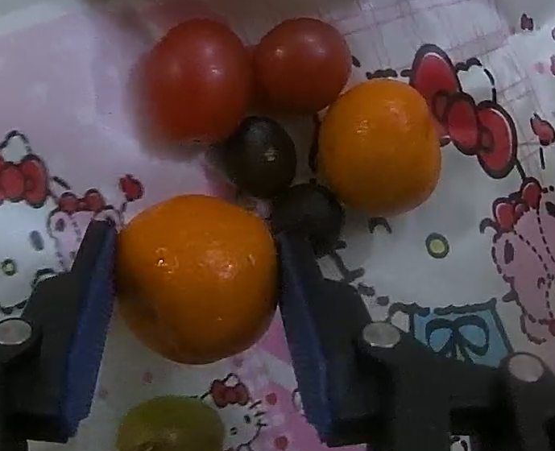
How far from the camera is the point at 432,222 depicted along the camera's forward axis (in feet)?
0.564

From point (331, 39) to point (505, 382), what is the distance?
0.111 m

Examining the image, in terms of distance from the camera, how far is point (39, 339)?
77 mm

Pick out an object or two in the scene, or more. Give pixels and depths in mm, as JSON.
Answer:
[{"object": "green grape", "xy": [170, 438], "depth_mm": 124}, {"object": "orange", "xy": [196, 279], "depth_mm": 107}]

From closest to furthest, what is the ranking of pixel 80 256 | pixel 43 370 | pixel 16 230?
pixel 43 370
pixel 80 256
pixel 16 230

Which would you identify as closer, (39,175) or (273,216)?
(39,175)

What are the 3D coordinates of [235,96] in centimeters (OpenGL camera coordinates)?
(-1.2, 3.6, -13.7)

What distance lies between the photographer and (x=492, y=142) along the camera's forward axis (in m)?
0.179

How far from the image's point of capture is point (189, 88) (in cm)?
13.2

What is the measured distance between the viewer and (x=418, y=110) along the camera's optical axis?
14.3 centimetres

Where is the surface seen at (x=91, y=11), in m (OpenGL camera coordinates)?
(-0.057, 0.065, -0.134)

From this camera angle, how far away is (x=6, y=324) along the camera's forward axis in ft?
0.254

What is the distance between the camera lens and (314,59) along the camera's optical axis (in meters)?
0.141

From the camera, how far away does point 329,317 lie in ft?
0.308

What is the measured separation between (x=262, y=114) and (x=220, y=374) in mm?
83

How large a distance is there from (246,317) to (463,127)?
114mm

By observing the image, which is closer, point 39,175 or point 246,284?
point 246,284

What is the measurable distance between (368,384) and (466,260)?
0.353 feet
